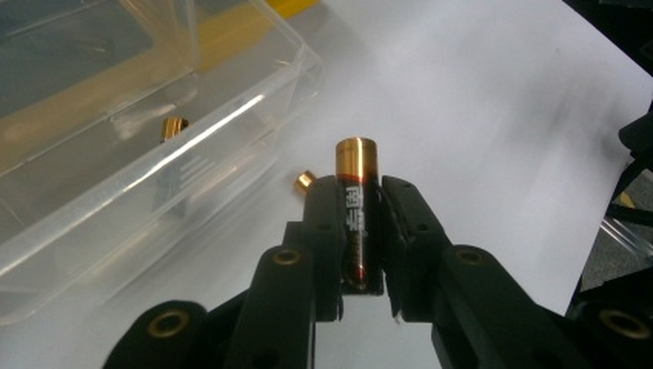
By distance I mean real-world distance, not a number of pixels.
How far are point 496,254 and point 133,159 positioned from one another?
0.788 ft

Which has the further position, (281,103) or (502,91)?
(502,91)

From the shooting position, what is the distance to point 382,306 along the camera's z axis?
0.20 m

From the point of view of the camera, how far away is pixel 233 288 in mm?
179

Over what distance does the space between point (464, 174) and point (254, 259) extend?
0.535ft

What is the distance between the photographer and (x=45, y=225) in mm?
77

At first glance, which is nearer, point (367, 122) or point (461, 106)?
point (367, 122)

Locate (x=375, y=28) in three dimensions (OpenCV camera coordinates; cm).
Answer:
(4.1, -13.3, 28.2)

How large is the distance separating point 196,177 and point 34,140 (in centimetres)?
14.0

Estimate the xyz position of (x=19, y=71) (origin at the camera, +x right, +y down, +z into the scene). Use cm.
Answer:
(-17.1, -6.3, 18.5)

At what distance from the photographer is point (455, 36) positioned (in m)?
0.30

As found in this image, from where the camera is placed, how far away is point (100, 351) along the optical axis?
15.4 centimetres

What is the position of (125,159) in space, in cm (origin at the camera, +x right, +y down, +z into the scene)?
(-11.3, -1.4, 18.7)

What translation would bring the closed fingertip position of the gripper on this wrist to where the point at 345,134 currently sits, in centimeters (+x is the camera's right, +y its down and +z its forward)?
(0.4, -4.3, 12.1)

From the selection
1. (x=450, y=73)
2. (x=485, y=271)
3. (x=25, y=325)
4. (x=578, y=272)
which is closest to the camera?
(x=485, y=271)

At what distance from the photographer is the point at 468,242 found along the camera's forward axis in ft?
0.75

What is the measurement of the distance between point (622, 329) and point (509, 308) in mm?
21

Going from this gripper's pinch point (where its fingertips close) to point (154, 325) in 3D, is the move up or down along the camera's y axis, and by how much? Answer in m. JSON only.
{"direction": "down", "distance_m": 0.017}

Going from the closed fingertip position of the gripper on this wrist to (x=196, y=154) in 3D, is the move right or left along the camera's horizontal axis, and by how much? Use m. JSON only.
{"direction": "left", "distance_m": 0.047}

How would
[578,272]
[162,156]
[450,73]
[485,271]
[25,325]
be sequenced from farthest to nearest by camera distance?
[450,73], [578,272], [25,325], [162,156], [485,271]

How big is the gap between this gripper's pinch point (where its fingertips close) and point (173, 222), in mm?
117

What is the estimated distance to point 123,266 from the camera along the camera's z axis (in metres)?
0.17

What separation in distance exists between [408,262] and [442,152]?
19.8cm

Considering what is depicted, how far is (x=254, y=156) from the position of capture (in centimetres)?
21.0

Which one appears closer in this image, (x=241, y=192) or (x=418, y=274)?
(x=418, y=274)

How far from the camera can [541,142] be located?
0.28 metres
